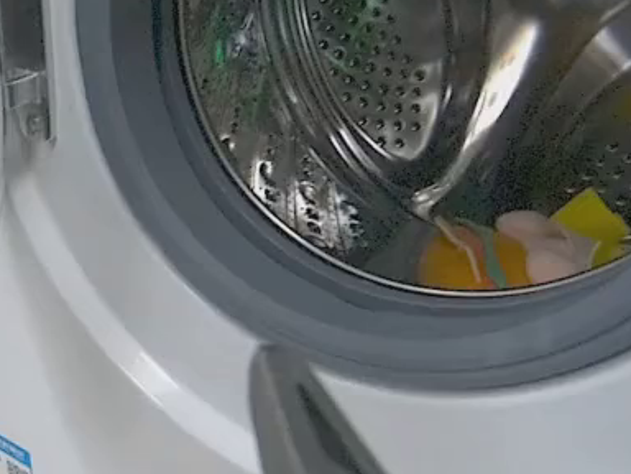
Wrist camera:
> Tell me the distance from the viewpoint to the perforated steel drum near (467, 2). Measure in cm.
About 75.0 centimetres
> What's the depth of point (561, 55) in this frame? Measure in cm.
About 73.7 centimetres
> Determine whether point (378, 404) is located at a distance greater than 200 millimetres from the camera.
Yep
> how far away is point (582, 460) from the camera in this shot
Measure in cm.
About 40.4 centimetres
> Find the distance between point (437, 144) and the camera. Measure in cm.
About 80.7 centimetres
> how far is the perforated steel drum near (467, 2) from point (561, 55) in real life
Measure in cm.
About 8.5 centimetres
